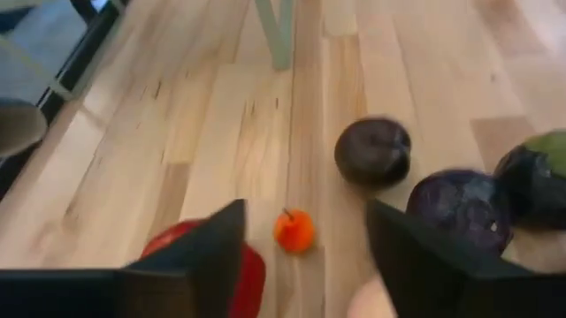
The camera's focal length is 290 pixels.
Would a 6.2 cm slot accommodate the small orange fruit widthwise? Yep.
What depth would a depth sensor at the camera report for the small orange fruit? 20.7 cm.
